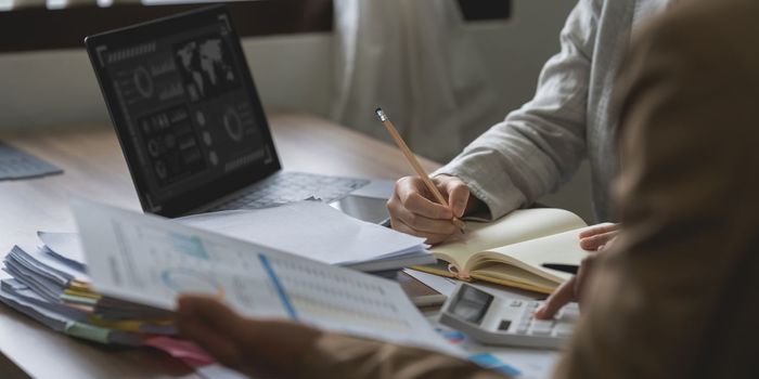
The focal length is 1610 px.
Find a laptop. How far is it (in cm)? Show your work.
Position in the image: (204, 122)
Endpoints: (91, 36), (382, 220)
Apparent span = √((382 - 91)² + (220 - 36)²) = 344 px
Actual span ≈ 40.1 cm
Distance = focal length · actual span / apparent span = 1610 · 40.1 / 344 = 187.7 cm
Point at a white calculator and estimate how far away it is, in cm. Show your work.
Position in the image: (505, 319)
Endpoints: (442, 308), (571, 331)
Apparent span = √((571 - 442)² + (331 - 308)²) = 131 px
Actual span ≈ 11.8 cm
Distance = focal length · actual span / apparent span = 1610 · 11.8 / 131 = 145.0 cm
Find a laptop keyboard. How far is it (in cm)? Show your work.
Position in the image: (293, 191)
Endpoints: (210, 209), (368, 180)
Apparent span = √((368 - 210)² + (209 - 180)²) = 161 px
Actual span ≈ 19.2 cm
Distance = focal length · actual span / apparent span = 1610 · 19.2 / 161 = 192.0 cm
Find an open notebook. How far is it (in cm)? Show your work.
Position in the image: (513, 249)
Endpoints: (415, 266), (576, 240)
Apparent span = √((576 - 415)² + (266 - 240)²) = 163 px
Actual span ≈ 16.2 cm
Distance = focal length · actual span / apparent span = 1610 · 16.2 / 163 = 160.0 cm
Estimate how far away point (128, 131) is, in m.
1.774
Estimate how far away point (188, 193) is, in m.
1.825
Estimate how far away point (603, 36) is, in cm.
196.9
